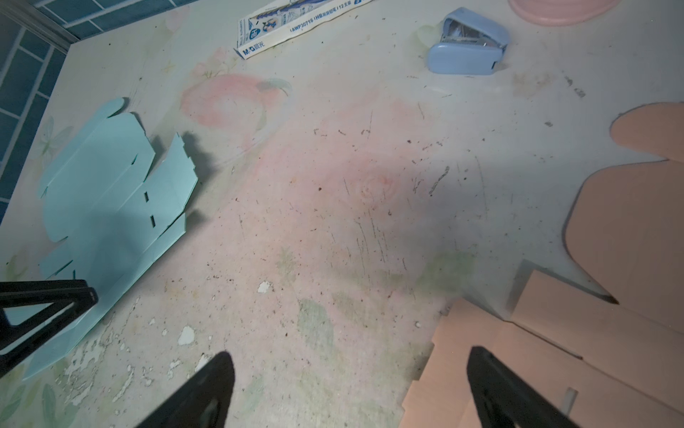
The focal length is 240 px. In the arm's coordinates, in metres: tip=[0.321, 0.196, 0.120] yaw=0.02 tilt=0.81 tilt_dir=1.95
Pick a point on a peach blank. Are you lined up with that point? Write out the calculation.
Peach blank: at (629, 222)
Where the gripper would land if lowered straight down: (391, 328)
Error right in the picture: about 0.163 m
Error up in the picture: about 0.068 m
Picture right, in the arm's axes = (cos(yaw), sin(yaw)) = (cos(0.02), sin(0.02)) = (1.000, 0.020)
Picture up, in the arm's axes = (-sin(yaw), cos(yaw)) = (-0.020, 1.000)
Move = error right * picture right + error up * picture up = 0.163 * (1.000, 0.020) + 0.068 * (-0.020, 1.000) = (0.162, 0.071) m
Goal = tip + move = (0.321, 0.196) + (0.162, 0.071) = (0.483, 0.267) m
Distance to move = sqrt(0.162^2 + 0.071^2) = 0.177 m
Lined up (within 0.02 m)? 0.177 >= 0.02, so no
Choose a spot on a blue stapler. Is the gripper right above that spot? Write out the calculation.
Blue stapler: at (466, 55)
Where the gripper would land if lowered straight down: (391, 328)
Error right in the picture: about 0.078 m
Error up in the picture: about 0.206 m
Picture right, in the arm's axes = (cos(yaw), sin(yaw)) = (cos(0.02), sin(0.02)) = (1.000, 0.020)
Picture up, in the arm's axes = (-sin(yaw), cos(yaw)) = (-0.020, 1.000)
Move = error right * picture right + error up * picture up = 0.078 * (1.000, 0.020) + 0.206 * (-0.020, 1.000) = (0.074, 0.208) m
Goal = tip + move = (0.321, 0.196) + (0.074, 0.208) = (0.395, 0.404) m
Distance to move = sqrt(0.074^2 + 0.208^2) = 0.221 m
Lined up (within 0.02 m)? 0.221 >= 0.02, so no
